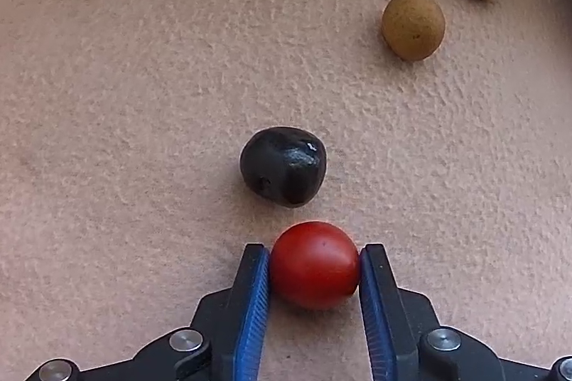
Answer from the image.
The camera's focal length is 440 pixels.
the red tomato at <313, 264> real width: 24 mm
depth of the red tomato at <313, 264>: 109 mm
